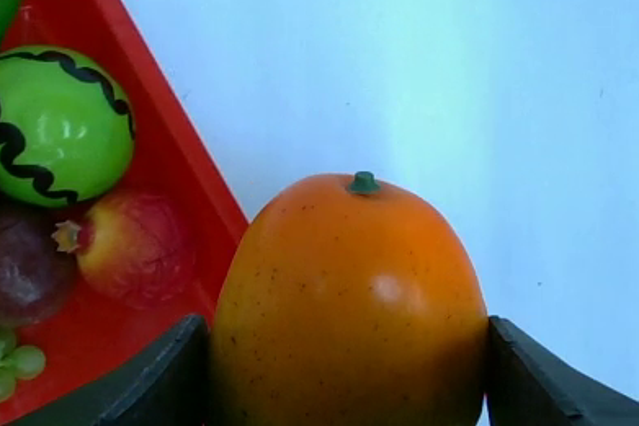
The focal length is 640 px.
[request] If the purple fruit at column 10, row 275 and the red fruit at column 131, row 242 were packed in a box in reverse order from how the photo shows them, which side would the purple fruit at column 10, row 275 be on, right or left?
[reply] right
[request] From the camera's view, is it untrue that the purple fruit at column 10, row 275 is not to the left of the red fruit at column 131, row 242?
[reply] yes
